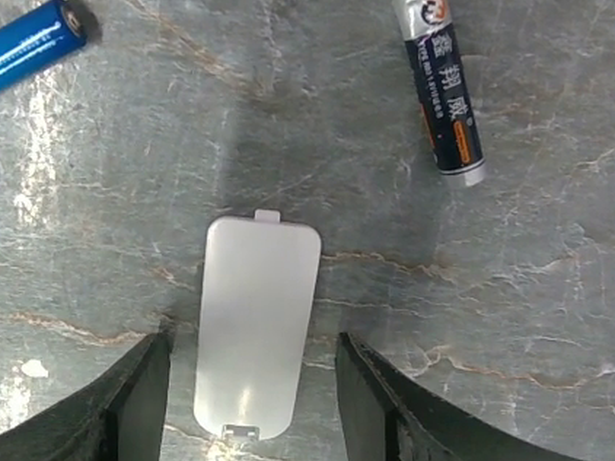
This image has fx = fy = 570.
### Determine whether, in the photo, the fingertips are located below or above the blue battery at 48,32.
In the photo, the fingertips are below the blue battery at 48,32.

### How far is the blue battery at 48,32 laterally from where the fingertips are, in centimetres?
3.8 centimetres left or so.

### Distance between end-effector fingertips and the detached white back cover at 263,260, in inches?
Close to 0.9 inches.

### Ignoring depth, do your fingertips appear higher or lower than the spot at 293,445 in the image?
The fingertips are higher in the image.

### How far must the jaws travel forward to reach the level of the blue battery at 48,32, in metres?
Roughly 0.026 metres ahead of the tips.

